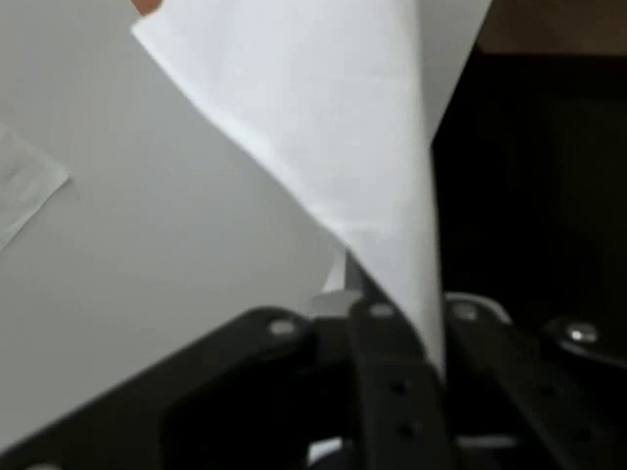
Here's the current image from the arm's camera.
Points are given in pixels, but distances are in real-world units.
[INFO] pixel (282, 235) distance from pixel (359, 383): 48.2cm
[INFO] depth reading for pixel (503, 388): 10.3cm
[INFO] depth at pixel (282, 235): 58.2cm
[INFO] farther target (pixel (359, 383), pixel (205, 153)): pixel (205, 153)
[INFO] pixel (438, 311)–pixel (503, 388) distance: 2.9cm
